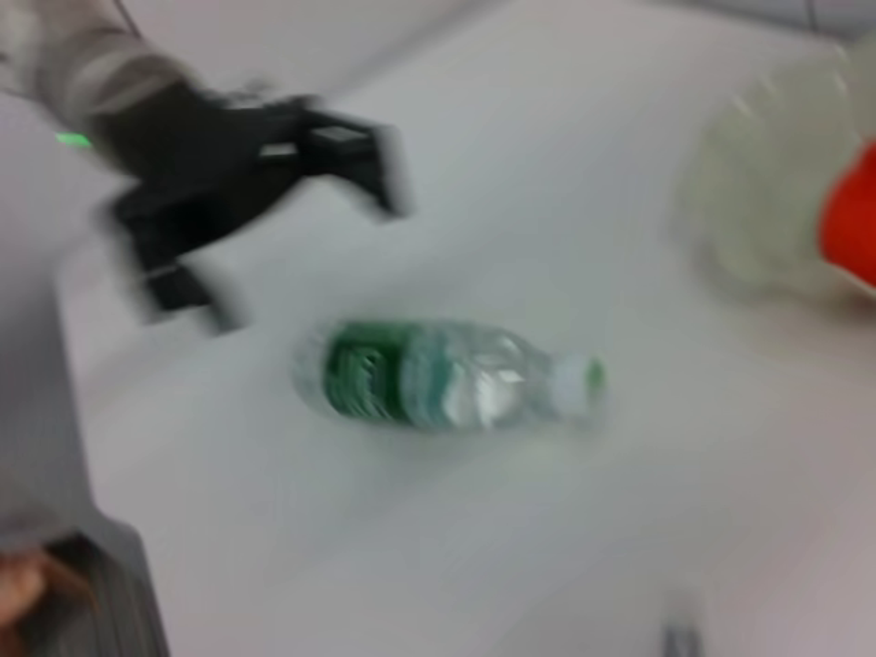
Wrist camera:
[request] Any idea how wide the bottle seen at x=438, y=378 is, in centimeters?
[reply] Somewhere near 5.9 cm.
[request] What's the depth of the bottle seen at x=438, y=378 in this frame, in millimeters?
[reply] Looks like 428 mm.
